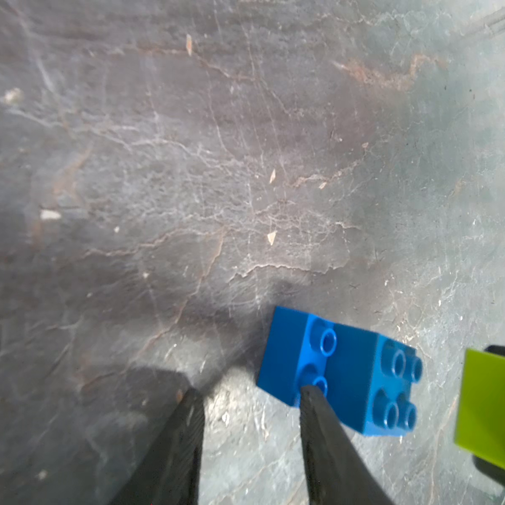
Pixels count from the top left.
Estimate the straight-line distance from the gripper tips to the green brick at x=495, y=416.
A. 5 cm B. 2 cm C. 3 cm D. 8 cm
D
